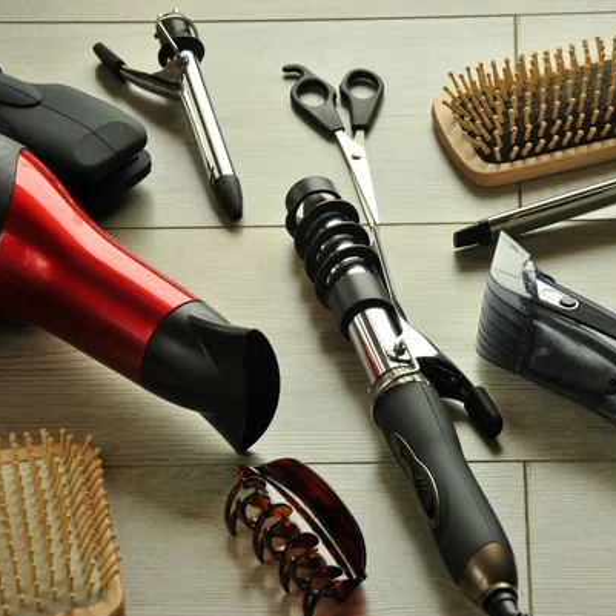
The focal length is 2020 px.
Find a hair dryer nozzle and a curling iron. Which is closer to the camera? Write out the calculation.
Hair dryer nozzle: at (214, 372), depth ≈ 103.5 cm
Curling iron: at (191, 97), depth ≈ 122.4 cm
Compare the depths: 103.5 < 122.4
Closer: hair dryer nozzle
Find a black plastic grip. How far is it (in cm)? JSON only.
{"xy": [440, 475], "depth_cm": 98.9}
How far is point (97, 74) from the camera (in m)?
1.268
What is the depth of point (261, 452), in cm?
106.7
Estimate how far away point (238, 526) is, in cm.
103.2
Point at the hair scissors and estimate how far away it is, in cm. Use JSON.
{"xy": [337, 126], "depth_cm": 121.3}
